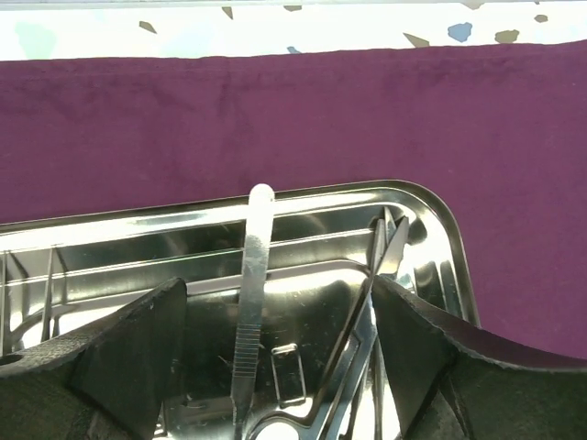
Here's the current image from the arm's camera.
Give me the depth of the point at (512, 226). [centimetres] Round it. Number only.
19

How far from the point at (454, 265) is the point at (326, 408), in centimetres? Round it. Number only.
9

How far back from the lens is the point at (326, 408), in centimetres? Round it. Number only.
16

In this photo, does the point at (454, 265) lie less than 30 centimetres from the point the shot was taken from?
yes

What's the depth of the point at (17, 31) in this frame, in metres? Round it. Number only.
0.17

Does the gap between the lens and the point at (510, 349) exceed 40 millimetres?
yes

